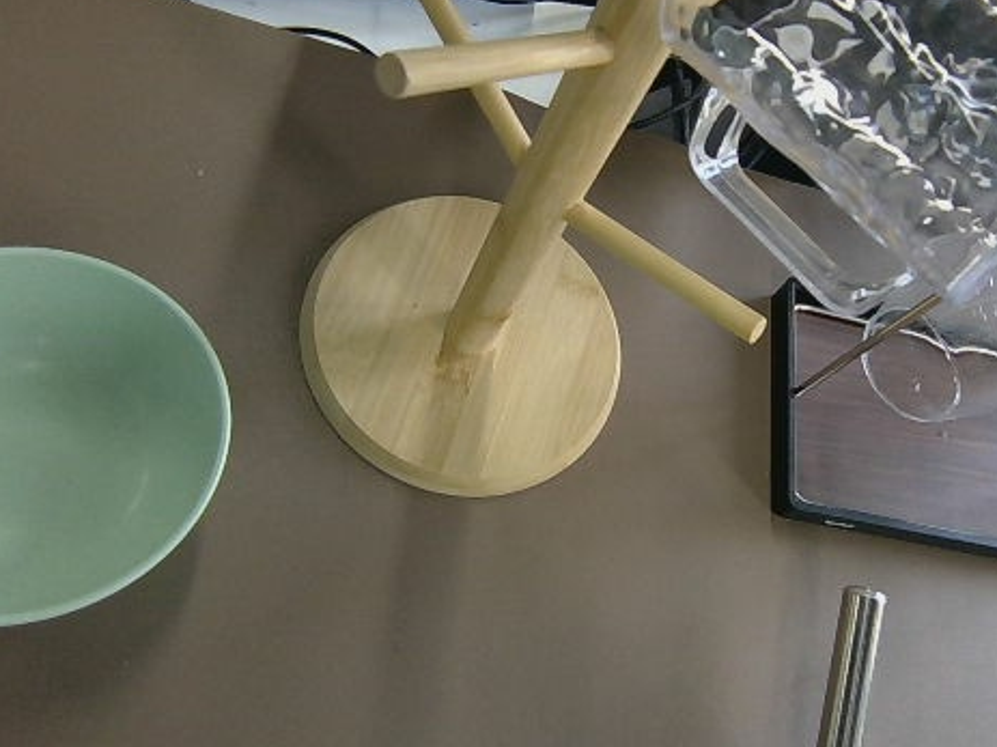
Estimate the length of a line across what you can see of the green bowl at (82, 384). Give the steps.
Physical size ≈ 12.6 cm
Edges: (86, 257), (86, 605)
Apparent size = 605 - 257 = 348 px
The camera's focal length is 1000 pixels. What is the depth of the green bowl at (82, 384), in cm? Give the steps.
Depth = focal length * physical size / apparent size = 1000 * 12.6 / 348 = 36.2 cm
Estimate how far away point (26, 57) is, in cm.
44.8
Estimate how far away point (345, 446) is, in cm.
42.9
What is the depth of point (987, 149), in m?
0.21
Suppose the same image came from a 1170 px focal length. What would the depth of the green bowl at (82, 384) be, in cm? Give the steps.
Depth = focal length * physical size / apparent size = 1170 * 12.6 / 348 = 42.4 cm
